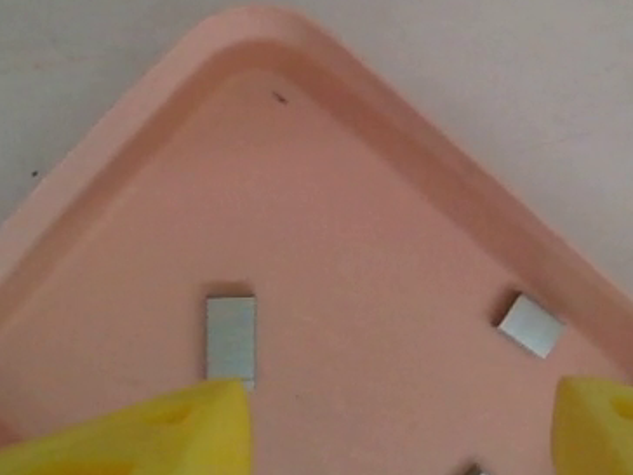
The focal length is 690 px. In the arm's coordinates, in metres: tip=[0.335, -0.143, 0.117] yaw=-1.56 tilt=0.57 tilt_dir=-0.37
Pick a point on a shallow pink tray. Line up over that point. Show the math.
Shallow pink tray: at (259, 166)
Spot straight below the gripper: (320, 310)
Error right in the picture: about -0.017 m
Error up in the picture: about 0.040 m
Picture right, in the arm's axes = (cos(yaw), sin(yaw)) = (cos(-1.56), sin(-1.56)) = (0.011, -1.000)
Picture up, in the arm's axes = (-sin(yaw), cos(yaw)) = (1.000, 0.011)
Move = error right * picture right + error up * picture up = -0.017 * (0.011, -1.000) + 0.040 * (1.000, 0.011) = (0.040, 0.017) m
New position = tip + move = (0.335, -0.143) + (0.040, 0.017) = (0.375, -0.126) m
Distance to move = sqrt(0.040^2 + 0.017^2) = 0.043 m
Lined up before moving (within 0.02 m)? 0.043 >= 0.02, so no
